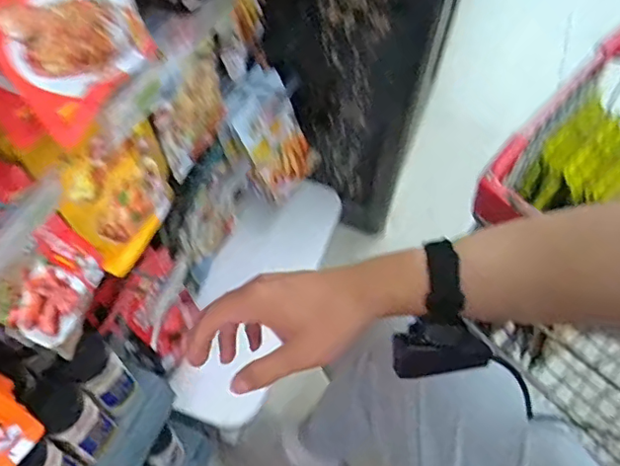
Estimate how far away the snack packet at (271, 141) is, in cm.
105.2
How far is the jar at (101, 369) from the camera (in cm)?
66.0
